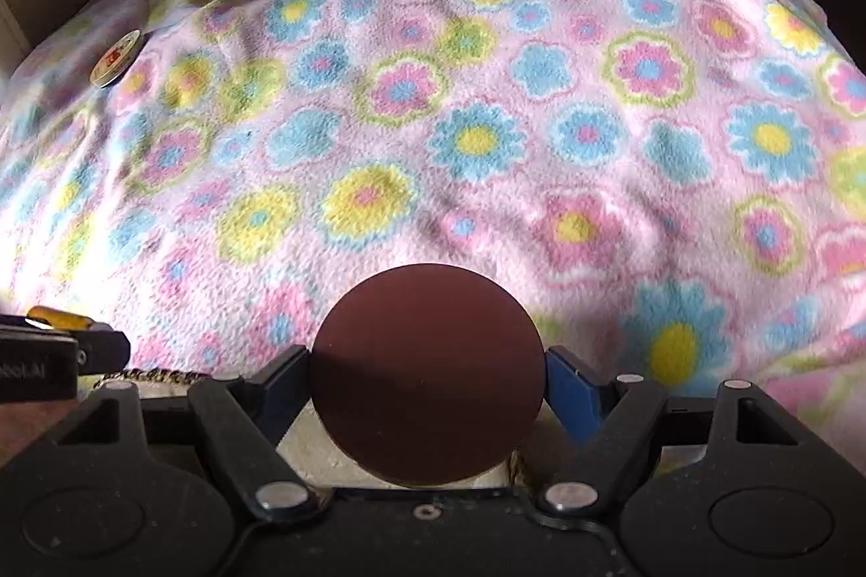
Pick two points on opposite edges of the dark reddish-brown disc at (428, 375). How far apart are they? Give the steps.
True size ≈ 6.4 cm
Edge pixels: (311, 375), (544, 375)
Size in the image = 544 − 311 = 233 px
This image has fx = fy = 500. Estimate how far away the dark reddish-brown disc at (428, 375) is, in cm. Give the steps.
Distance from the camera = focal length × true size / size in the image = 500 × 6.4 / 233 = 13.7 cm
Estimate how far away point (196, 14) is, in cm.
39.4
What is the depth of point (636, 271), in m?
0.21
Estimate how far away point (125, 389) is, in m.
0.08
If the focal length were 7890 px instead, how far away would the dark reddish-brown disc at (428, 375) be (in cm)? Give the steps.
Distance from the camera = focal length × true size / size in the image = 7890 × 6.4 / 233 = 216.7 cm
